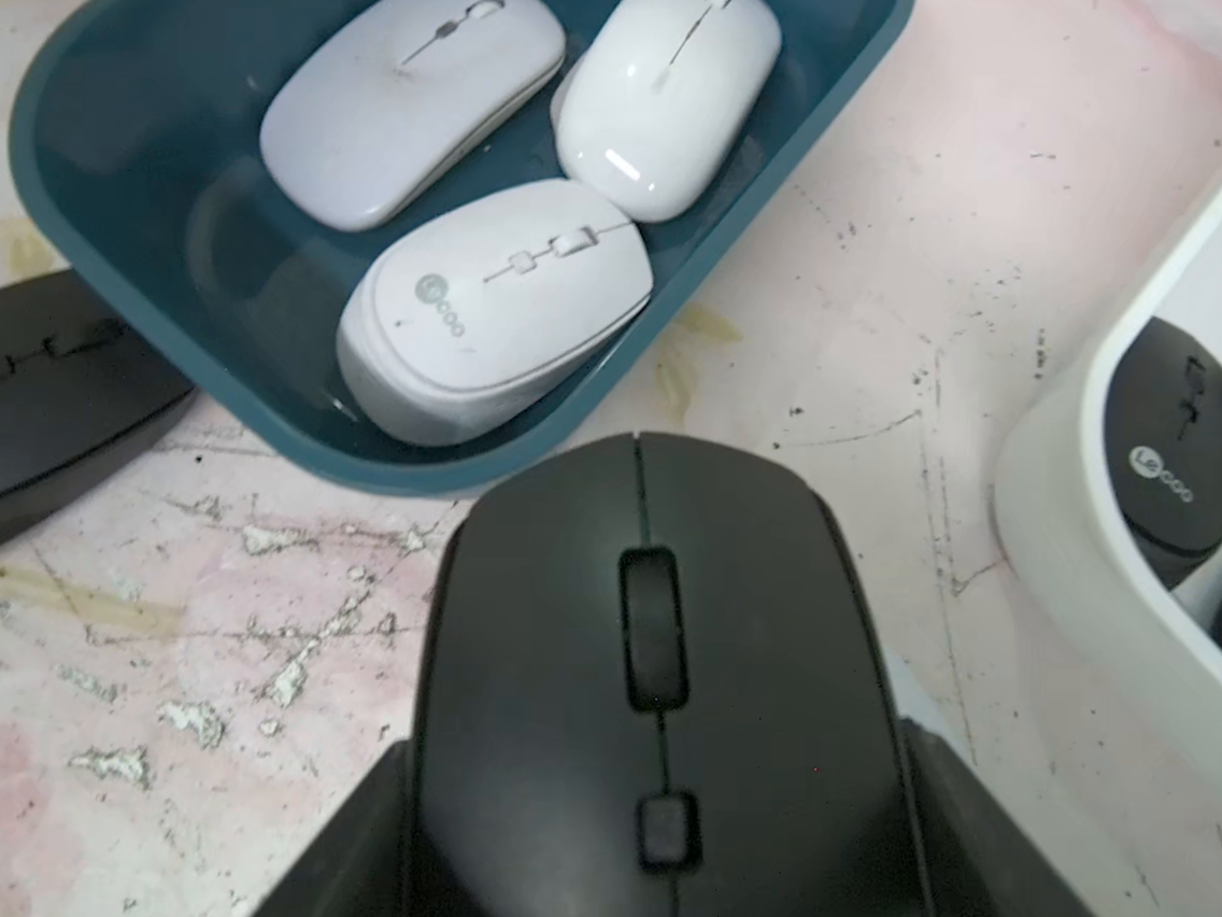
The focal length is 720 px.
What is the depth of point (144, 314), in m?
0.158
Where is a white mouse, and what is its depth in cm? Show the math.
Pixel: (449, 53)
Edge pixels: (349, 22), (464, 155)
Span in the image = √((464 - 349)² + (155 - 22)²) = 176 px
Physical span ≈ 5.9 cm
Distance = focal length × physical span / span in the image = 720 × 5.9 / 176 = 24.1 cm
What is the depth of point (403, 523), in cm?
21.5
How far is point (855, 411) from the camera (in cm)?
24.7
